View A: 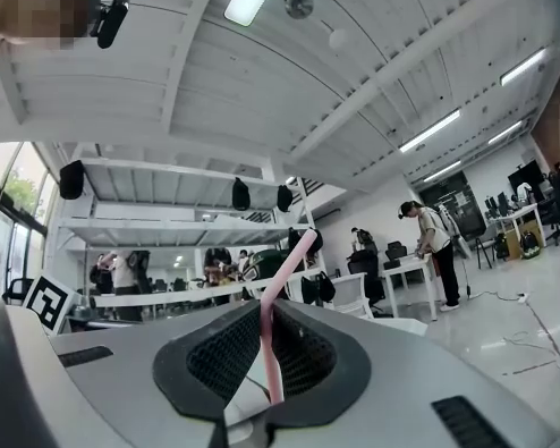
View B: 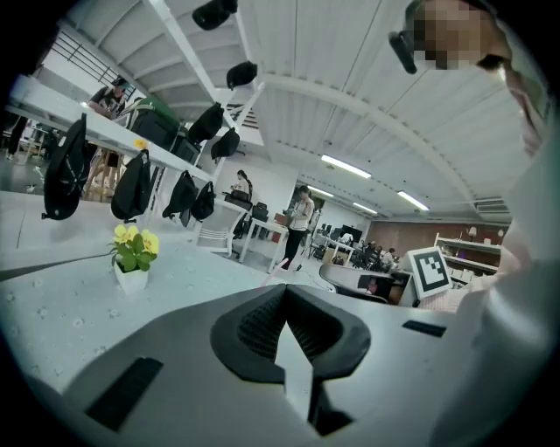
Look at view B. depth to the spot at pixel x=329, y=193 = 4.60 meters
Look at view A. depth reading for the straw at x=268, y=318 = 0.10 meters
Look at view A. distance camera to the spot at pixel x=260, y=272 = 1.32 meters
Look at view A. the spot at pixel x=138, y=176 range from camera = 1.00 meters
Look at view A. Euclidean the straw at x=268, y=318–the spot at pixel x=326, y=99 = 2.51 meters
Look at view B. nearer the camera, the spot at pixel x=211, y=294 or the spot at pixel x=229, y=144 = the spot at pixel x=211, y=294
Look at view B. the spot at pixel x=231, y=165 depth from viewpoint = 4.51 meters
